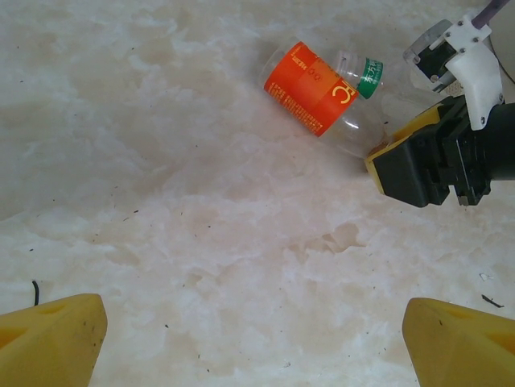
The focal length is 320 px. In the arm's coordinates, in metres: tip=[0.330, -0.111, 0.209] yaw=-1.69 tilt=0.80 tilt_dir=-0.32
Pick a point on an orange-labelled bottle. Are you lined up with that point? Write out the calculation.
Orange-labelled bottle: at (314, 89)
Spot straight below the gripper: (208, 306)
Error right in the picture ≈ 0.082 m
Error up in the picture ≈ 0.188 m
Picture right, in the arm's axes = (cos(yaw), sin(yaw)) = (cos(-1.69), sin(-1.69)) = (-0.119, -0.993)
Picture up, in the arm's axes = (-sin(yaw), cos(yaw)) = (0.993, -0.119)
Move = error right × picture right + error up × picture up = 0.082 × (-0.119, -0.993) + 0.188 × (0.993, -0.119) = (0.177, -0.104) m
New position = tip + move = (0.330, -0.111) + (0.177, -0.104) = (0.507, -0.215) m
Distance to move = √(0.177² + (-0.104)²) = 0.205 m
Lined up (within 0.02 m)? 0.205 ≥ 0.02, so no
